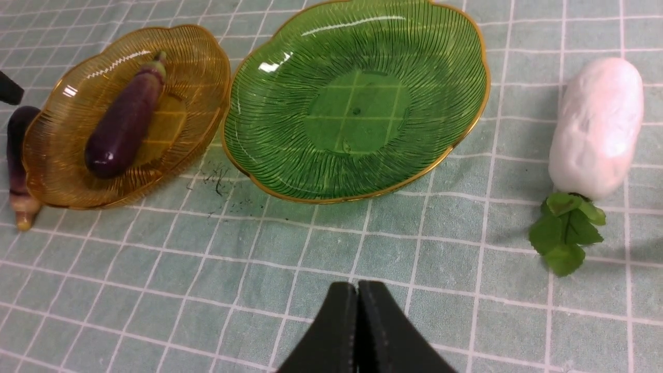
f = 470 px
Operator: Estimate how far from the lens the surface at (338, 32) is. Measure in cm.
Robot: 49.6 cm.
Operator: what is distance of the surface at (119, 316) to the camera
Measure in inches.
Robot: 16.8 in.
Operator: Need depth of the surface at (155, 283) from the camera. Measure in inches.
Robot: 17.0 in.
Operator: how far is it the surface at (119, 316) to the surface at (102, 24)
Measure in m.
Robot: 0.474 m.
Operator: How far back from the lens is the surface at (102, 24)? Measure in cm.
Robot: 69.5 cm.
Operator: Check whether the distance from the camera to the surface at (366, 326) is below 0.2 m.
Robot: Yes.
